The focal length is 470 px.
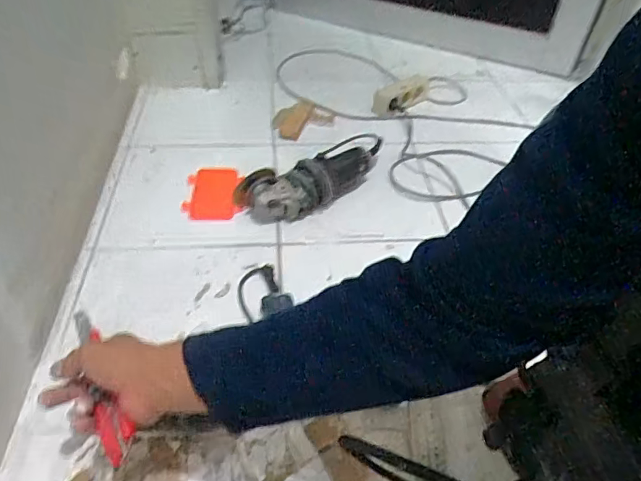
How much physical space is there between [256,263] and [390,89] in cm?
56.4

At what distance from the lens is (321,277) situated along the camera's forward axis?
29.62 inches

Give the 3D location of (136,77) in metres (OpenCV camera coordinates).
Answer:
(-0.420, -0.373, 1.082)

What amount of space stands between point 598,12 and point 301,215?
94.3 centimetres

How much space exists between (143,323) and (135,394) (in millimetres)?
286

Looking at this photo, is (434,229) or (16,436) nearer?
(16,436)

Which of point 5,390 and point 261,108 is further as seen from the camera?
point 261,108

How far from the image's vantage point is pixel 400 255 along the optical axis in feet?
2.632

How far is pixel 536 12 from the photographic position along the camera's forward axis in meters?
1.239

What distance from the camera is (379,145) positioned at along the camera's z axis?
95.3 cm

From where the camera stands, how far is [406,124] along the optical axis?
42.21 inches

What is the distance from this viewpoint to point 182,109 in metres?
1.167

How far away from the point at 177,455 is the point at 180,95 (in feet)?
2.811

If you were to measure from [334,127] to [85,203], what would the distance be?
0.556 metres

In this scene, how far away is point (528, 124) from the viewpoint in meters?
1.157

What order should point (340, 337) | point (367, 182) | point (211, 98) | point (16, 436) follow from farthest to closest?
point (211, 98)
point (367, 182)
point (16, 436)
point (340, 337)

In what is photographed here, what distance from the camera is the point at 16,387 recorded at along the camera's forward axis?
0.583 meters

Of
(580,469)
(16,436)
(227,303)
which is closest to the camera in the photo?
(580,469)

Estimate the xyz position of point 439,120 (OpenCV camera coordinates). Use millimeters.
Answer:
(280, -282, 1114)

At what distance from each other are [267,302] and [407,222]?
17.08 inches

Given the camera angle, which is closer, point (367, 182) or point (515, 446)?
point (515, 446)

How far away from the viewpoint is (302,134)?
105.1 centimetres

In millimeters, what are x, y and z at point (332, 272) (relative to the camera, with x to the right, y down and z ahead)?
(20, 52, 764)
